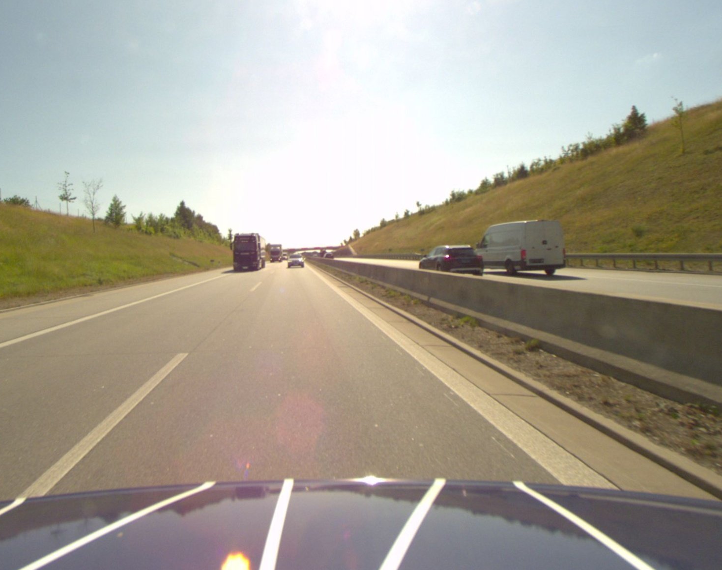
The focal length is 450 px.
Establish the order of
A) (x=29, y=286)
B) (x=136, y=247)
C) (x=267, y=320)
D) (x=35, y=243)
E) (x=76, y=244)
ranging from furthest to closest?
(x=136, y=247) → (x=76, y=244) → (x=35, y=243) → (x=29, y=286) → (x=267, y=320)

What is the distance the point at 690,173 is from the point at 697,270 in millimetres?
20174

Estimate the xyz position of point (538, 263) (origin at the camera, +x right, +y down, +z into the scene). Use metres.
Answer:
(6.99, -0.99, 19.91)

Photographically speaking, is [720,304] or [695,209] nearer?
[720,304]

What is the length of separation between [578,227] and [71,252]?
27721 millimetres

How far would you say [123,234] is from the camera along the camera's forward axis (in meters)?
43.4

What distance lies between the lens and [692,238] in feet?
85.5

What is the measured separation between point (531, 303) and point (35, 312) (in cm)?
1490

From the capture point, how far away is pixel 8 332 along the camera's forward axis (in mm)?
9490

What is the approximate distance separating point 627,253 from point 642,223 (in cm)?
386

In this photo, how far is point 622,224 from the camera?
33534 millimetres

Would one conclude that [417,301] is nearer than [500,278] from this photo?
Yes

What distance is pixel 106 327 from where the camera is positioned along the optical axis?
10.1 m

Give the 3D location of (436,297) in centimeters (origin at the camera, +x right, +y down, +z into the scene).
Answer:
(170, 28, 1168)

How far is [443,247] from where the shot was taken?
62.0 metres

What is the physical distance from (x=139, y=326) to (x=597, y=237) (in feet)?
54.0

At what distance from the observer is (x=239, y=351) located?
300 inches

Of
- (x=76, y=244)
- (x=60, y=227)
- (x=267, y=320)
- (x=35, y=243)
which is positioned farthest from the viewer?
(x=60, y=227)

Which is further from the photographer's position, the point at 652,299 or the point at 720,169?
the point at 720,169

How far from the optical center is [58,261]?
23191 mm

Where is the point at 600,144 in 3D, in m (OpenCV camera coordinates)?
(33.50, -20.61, 70.47)

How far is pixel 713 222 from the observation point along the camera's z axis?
1041 inches

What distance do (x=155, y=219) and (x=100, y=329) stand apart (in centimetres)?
6557
